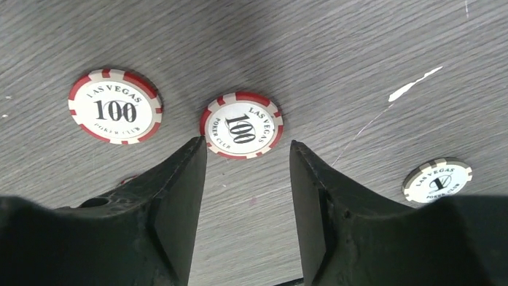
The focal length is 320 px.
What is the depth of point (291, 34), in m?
0.127
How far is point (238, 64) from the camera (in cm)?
13.4
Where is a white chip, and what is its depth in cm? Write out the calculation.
Position in the image: (438, 179)
Edges: (403, 190), (470, 168)
Span in the image = √((470 − 403)² + (190 − 168)²) = 71 px
Real span ≈ 3.9 cm
Depth = focal length × real span ÷ span in the image = 320 × 3.9 ÷ 71 = 17.6 cm
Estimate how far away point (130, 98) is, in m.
0.138
